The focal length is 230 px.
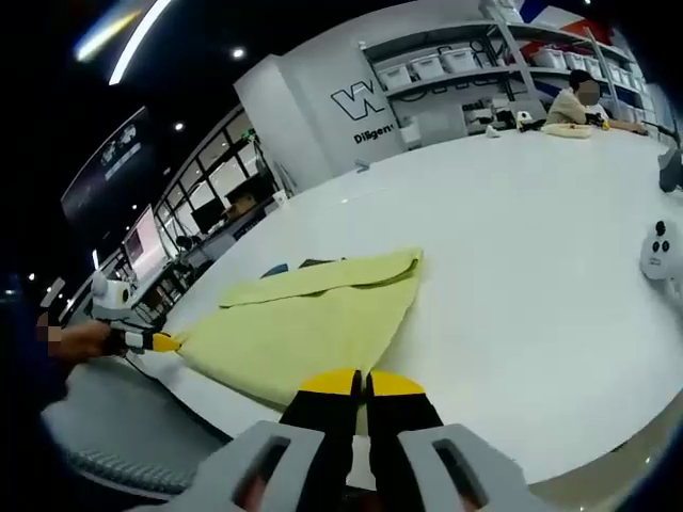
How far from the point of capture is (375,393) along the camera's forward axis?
8.5 cm

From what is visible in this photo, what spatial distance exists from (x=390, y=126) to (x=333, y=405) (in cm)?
285.8

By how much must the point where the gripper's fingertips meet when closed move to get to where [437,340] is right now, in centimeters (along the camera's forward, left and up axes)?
(2.5, -5.0, 0.1)

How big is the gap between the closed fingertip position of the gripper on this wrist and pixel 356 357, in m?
0.031

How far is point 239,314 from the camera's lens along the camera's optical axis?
289mm

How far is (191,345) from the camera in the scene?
0.839 ft

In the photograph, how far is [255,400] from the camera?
16.8 cm

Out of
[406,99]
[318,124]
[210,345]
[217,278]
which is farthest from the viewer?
[318,124]

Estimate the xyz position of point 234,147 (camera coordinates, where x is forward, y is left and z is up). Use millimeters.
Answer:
(3167, 2123, 2123)

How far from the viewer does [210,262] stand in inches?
95.43

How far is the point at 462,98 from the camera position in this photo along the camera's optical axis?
1.836m

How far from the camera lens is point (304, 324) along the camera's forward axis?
0.689 feet

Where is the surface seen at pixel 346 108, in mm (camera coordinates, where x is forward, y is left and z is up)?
(2259, 97, 1950)

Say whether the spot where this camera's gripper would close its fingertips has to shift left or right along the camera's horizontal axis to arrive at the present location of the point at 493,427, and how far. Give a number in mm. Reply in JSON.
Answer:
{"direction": "right", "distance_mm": 67}

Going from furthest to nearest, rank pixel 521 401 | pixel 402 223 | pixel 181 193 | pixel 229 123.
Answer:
pixel 181 193 → pixel 229 123 → pixel 402 223 → pixel 521 401

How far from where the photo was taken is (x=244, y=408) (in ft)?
0.537

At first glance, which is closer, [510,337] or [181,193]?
[510,337]

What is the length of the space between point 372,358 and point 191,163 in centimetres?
529.1

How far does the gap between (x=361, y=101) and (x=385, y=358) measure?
113.44 inches

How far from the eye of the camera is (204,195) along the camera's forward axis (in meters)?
3.879

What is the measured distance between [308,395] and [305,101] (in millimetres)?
3104

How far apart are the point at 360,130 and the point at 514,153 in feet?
7.952

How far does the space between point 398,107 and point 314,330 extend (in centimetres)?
277.9

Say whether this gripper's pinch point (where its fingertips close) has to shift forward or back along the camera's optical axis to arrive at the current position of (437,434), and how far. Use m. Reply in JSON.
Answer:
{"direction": "back", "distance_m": 0.074}

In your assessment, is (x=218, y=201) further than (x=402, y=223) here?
Yes

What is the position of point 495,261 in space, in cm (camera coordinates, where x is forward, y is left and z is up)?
(18.9, -13.8, 0.5)
